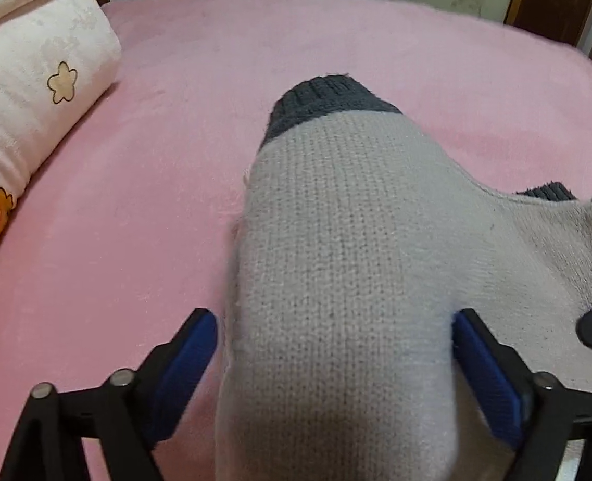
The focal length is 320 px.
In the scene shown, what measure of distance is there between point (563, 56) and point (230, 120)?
3.609 feet

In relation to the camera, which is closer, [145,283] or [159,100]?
[145,283]

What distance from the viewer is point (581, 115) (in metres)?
0.44

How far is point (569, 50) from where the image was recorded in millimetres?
698

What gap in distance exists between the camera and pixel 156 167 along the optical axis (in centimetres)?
35.1

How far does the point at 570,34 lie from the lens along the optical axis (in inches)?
51.57

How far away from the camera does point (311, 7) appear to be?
0.73 m

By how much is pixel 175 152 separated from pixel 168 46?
1.414 ft

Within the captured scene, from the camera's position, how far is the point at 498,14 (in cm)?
110.0

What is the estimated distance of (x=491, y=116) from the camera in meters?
0.41

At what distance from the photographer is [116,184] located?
1.110ft

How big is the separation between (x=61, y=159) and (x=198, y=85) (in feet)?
0.84

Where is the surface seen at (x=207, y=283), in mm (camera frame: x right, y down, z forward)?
(-76, 37, 264)

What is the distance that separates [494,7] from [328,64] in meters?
1.42

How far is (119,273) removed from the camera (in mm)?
270

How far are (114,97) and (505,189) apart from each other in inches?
25.06

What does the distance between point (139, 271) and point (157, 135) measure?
21.4cm

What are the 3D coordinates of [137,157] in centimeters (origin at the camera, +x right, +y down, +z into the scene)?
(-20.5, -10.3, 36.4)

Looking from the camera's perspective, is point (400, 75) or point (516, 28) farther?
point (516, 28)

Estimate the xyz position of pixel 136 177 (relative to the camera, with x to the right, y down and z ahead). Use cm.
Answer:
(-19.3, -7.3, 34.3)

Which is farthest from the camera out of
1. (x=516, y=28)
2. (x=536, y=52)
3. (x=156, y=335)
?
(x=516, y=28)

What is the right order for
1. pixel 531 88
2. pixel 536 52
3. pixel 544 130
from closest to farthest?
1. pixel 544 130
2. pixel 531 88
3. pixel 536 52

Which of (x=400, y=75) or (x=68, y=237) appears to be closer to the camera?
(x=68, y=237)
